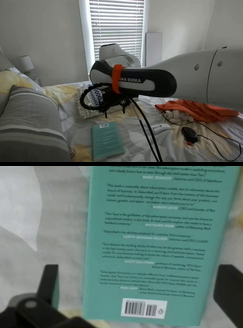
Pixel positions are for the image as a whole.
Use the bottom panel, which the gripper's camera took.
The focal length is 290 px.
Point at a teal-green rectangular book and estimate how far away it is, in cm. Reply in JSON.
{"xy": [156, 232], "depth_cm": 35.2}
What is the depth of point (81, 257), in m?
0.38
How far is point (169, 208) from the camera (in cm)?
34.0
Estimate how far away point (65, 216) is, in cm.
36.1
